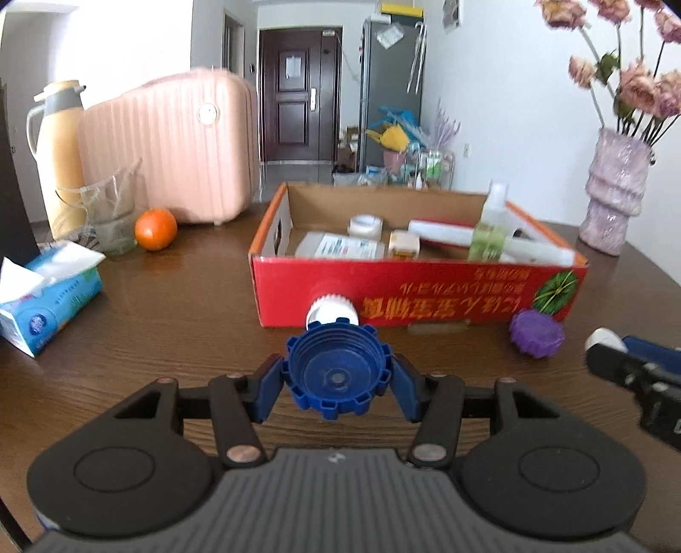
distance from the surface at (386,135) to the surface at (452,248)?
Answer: 240 cm.
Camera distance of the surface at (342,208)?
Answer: 45 cm.
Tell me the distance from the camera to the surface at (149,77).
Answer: 196 cm.
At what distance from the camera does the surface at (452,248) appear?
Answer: 43 cm.
